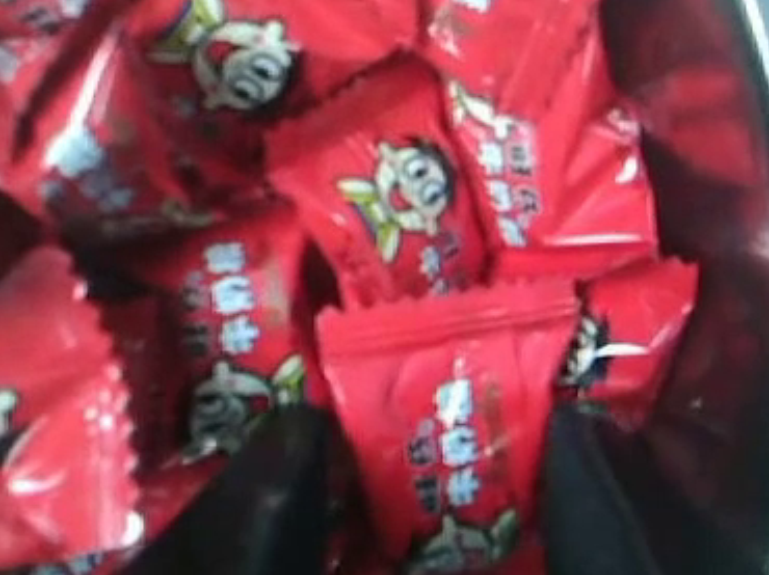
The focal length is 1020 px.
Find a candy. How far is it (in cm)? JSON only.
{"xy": [441, 397], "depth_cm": 11.7}
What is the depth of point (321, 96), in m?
0.117
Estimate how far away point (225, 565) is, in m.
0.080
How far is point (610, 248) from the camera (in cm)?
12.1
